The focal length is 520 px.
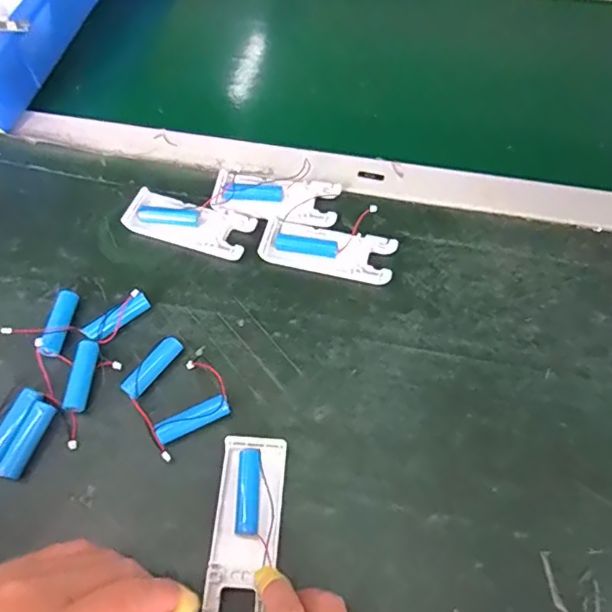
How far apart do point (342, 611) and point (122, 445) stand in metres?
0.175

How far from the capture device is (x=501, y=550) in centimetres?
31.5

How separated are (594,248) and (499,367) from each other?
14.2 cm

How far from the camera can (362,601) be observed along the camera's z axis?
301 millimetres

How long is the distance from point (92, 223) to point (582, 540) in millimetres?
424

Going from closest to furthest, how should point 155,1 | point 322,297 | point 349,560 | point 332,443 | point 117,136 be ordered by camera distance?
1. point 349,560
2. point 332,443
3. point 322,297
4. point 117,136
5. point 155,1

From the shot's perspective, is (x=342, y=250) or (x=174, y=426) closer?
(x=174, y=426)

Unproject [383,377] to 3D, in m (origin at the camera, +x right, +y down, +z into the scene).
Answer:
(0.055, 0.051, 0.372)

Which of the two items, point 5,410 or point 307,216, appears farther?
point 307,216

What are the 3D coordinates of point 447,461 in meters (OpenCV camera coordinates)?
(0.093, 0.102, 0.341)

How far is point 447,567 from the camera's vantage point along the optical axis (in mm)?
310

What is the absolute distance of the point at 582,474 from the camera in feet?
1.107

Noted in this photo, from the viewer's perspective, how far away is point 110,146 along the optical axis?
47.6 centimetres

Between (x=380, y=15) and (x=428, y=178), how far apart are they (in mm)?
362

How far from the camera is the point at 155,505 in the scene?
323mm

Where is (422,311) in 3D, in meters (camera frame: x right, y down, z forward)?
(0.089, 0.004, 0.398)

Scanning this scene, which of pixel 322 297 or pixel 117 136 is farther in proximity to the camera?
pixel 117 136

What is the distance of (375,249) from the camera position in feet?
1.369

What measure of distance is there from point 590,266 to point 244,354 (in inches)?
11.08

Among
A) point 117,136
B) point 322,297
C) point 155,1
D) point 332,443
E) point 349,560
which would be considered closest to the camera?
point 349,560

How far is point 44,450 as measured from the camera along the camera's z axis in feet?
1.136

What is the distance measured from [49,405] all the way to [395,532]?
9.53 inches

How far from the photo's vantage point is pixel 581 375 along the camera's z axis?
0.371m
